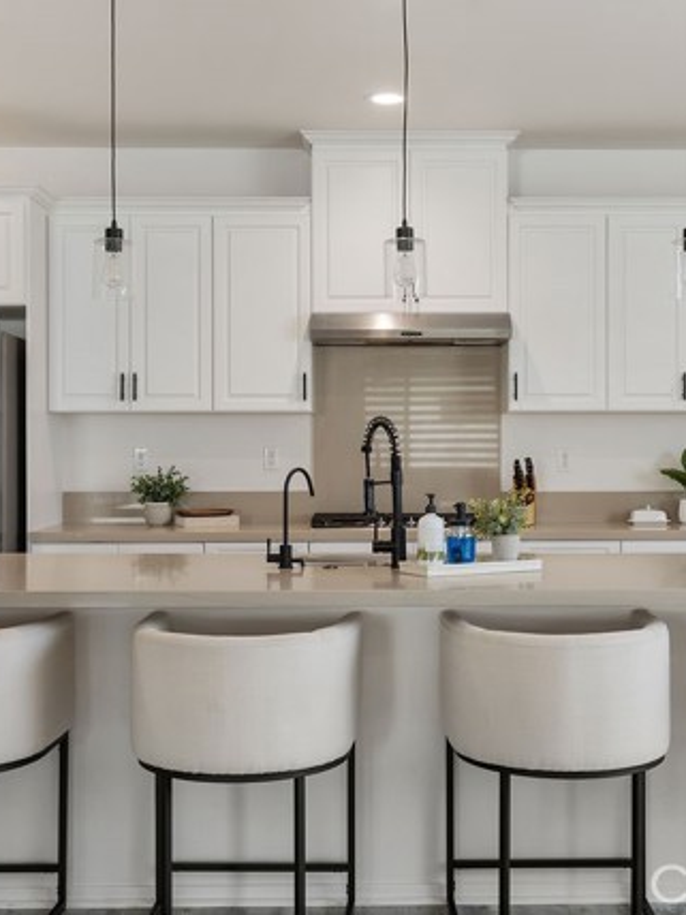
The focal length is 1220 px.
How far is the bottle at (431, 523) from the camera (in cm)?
361.0
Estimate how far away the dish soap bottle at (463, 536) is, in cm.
361.0
